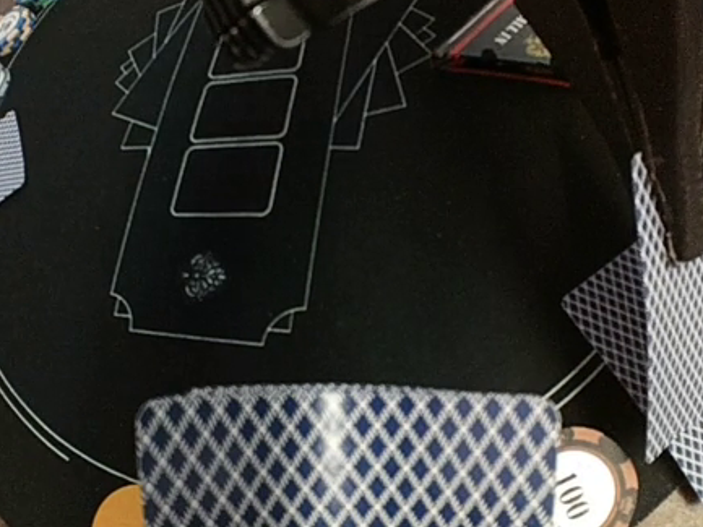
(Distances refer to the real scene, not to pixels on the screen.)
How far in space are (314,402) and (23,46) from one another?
1.161 feet

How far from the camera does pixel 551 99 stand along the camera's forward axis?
19.6 centimetres

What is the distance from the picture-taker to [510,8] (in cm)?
21.0

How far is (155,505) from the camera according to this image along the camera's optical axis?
0.07 meters

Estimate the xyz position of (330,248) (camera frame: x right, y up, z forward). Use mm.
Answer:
(-8, 5, 195)

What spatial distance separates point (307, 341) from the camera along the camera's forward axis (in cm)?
18.5

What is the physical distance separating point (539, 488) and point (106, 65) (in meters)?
0.29

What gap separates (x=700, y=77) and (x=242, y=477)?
11.1 centimetres

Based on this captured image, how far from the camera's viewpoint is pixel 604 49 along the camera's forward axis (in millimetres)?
108

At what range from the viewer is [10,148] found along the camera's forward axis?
0.855 ft

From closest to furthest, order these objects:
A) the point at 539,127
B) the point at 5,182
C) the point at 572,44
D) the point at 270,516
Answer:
the point at 270,516 < the point at 572,44 < the point at 539,127 < the point at 5,182

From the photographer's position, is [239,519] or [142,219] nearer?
[239,519]

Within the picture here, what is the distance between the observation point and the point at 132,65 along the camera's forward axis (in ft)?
0.85

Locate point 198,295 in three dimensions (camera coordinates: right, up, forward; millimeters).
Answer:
(-58, -12, 201)

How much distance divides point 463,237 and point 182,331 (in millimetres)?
108

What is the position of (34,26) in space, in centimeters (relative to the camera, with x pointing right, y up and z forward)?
(-21.4, 16.1, 30.4)

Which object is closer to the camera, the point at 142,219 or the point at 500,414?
the point at 500,414

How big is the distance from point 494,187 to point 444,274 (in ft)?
0.12

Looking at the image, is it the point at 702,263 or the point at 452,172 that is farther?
the point at 452,172

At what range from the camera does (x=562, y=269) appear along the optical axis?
0.17 metres

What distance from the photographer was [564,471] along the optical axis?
0.459 ft

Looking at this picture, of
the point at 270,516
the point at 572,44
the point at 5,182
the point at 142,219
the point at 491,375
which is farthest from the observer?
the point at 5,182

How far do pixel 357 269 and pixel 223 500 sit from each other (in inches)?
5.12
